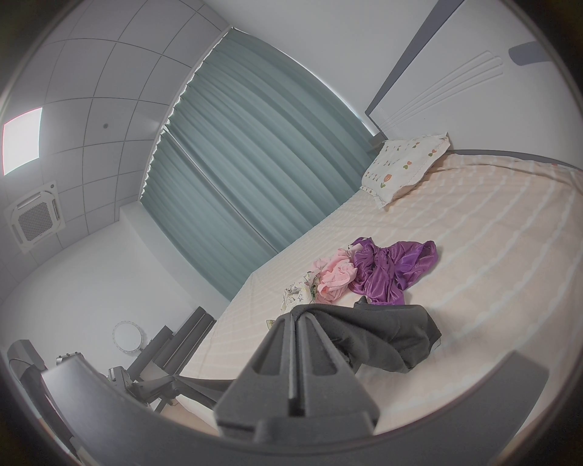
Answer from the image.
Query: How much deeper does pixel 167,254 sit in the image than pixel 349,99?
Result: About 1.33 m.
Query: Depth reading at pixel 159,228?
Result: The depth is 2.47 m.
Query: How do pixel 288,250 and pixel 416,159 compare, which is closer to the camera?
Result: Pixel 416,159.
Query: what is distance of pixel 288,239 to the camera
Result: Pixel 288,239 sits about 1.96 m away.
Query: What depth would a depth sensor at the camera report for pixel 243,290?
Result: It's about 1.49 m away.
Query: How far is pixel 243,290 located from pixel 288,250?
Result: That's roughly 0.62 m.
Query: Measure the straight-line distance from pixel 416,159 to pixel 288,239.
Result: About 1.59 m.
